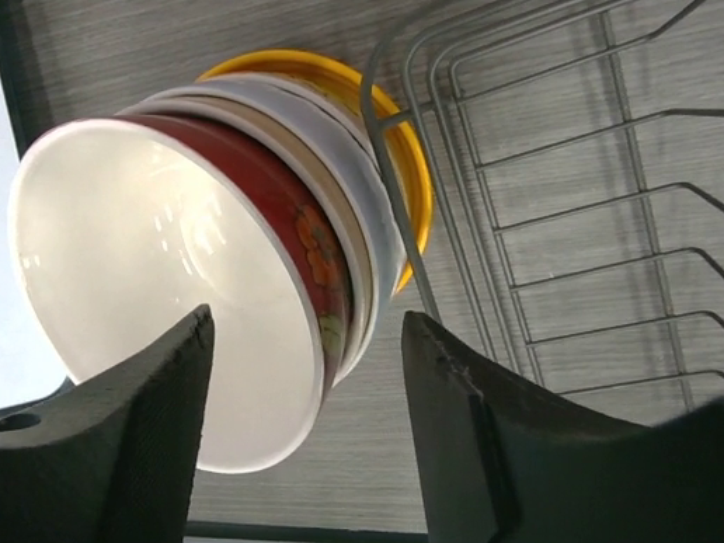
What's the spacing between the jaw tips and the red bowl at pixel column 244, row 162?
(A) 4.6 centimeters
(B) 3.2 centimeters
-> (A)
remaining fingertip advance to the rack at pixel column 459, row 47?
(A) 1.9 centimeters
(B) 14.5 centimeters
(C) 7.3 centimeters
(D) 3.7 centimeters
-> (B)
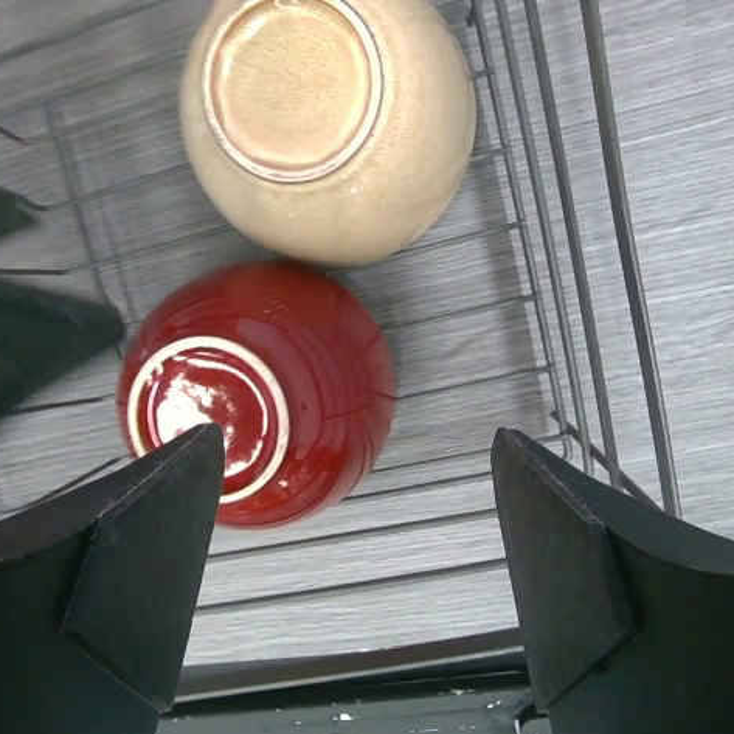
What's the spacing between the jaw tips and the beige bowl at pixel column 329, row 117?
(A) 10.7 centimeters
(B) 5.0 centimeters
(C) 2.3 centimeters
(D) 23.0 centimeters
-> (A)
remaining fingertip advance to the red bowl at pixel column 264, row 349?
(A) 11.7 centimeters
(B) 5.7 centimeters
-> (B)
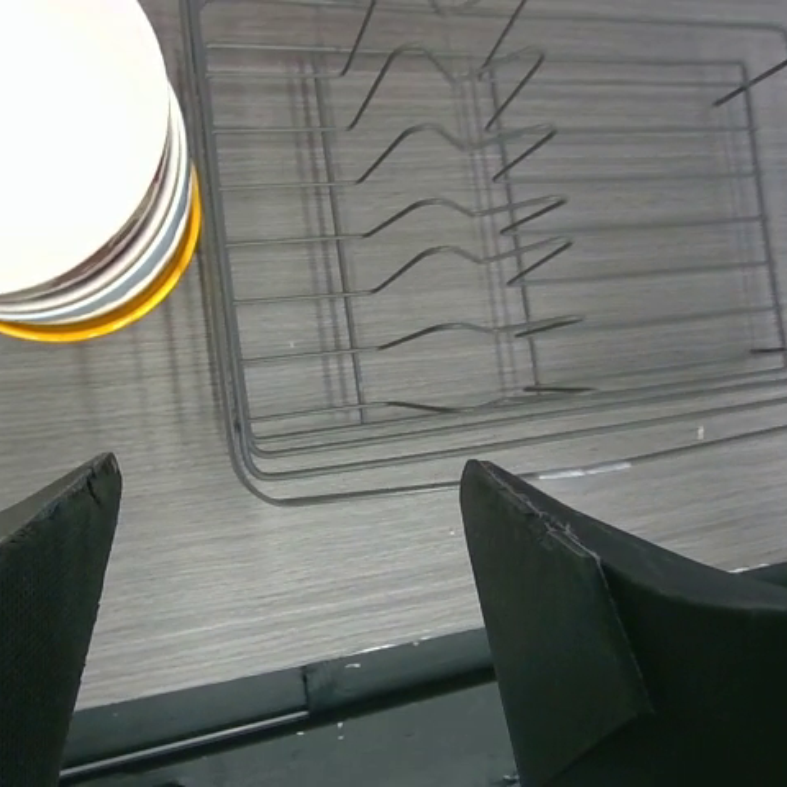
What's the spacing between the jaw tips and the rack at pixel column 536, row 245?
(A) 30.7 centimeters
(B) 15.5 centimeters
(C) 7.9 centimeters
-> (A)
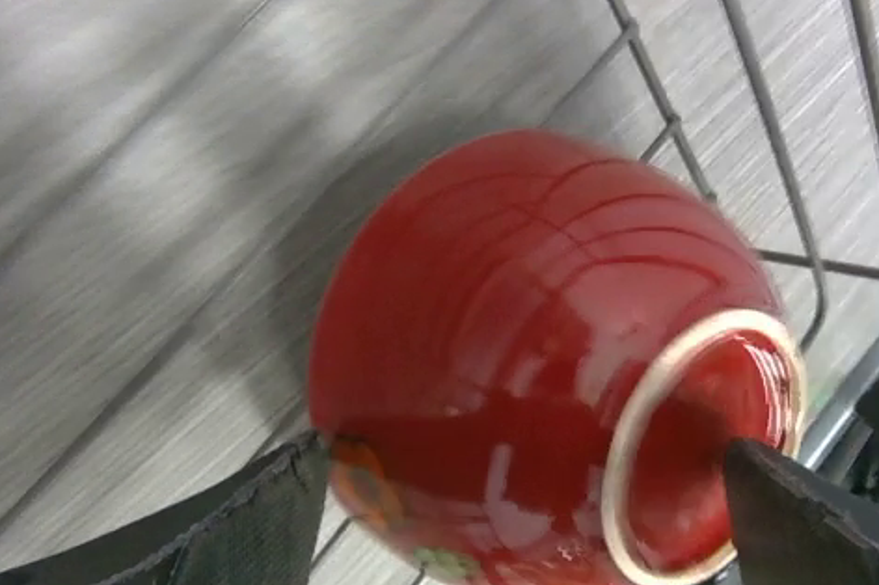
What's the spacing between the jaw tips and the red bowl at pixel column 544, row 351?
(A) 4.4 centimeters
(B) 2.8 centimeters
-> (B)
